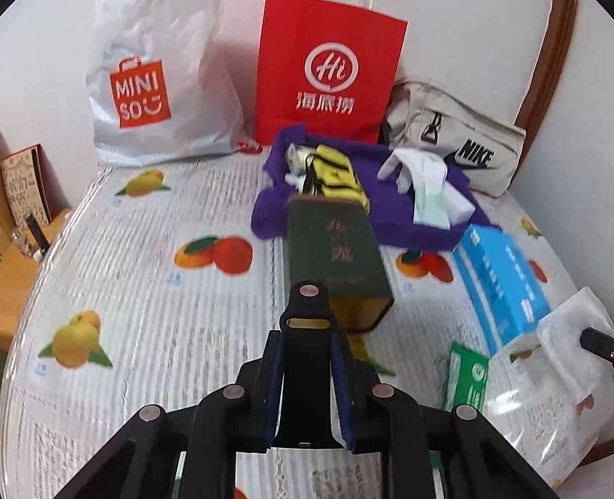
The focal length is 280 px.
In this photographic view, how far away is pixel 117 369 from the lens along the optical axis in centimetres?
17.5

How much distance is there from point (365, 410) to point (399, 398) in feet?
0.036

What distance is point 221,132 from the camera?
1.257 ft

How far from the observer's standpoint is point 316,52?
1.142 feet

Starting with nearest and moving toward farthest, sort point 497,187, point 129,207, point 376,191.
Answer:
1. point 129,207
2. point 376,191
3. point 497,187

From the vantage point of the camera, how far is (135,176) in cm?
35.0

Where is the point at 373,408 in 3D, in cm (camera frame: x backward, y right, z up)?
(-7.0, 2.0, -4.6)

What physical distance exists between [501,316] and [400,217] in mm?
192

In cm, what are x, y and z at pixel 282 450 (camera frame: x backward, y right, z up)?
(-16.1, -1.8, -14.5)

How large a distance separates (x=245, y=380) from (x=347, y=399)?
0.117 ft

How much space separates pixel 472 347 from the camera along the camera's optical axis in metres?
0.246

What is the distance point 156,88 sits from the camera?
0.272 metres

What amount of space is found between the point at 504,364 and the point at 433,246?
0.175m

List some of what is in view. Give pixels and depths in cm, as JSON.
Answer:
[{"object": "yellow pouch", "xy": [336, 177], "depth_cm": 34.7}]

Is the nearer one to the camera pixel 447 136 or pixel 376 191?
pixel 376 191

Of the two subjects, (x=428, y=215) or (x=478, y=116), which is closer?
(x=428, y=215)

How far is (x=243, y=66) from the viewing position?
1.413 feet

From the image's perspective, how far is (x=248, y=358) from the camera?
0.687 feet
